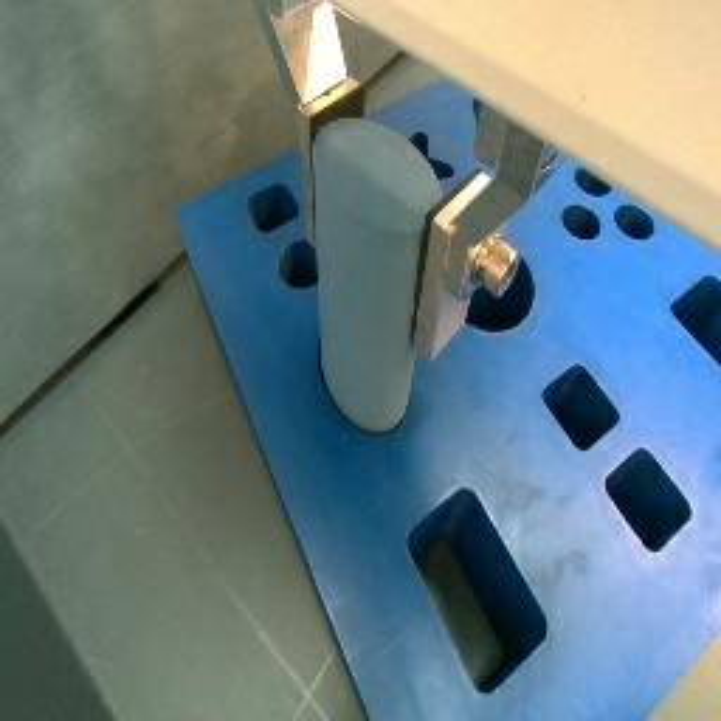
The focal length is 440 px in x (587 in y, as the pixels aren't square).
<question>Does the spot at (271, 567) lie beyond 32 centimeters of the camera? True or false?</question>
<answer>false</answer>
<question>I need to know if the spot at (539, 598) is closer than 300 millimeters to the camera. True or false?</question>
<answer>true</answer>
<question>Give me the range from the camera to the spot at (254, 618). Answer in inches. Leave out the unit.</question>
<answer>7.3</answer>
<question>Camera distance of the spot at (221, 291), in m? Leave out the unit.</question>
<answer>0.177</answer>
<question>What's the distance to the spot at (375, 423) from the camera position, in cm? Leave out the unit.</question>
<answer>15.6</answer>
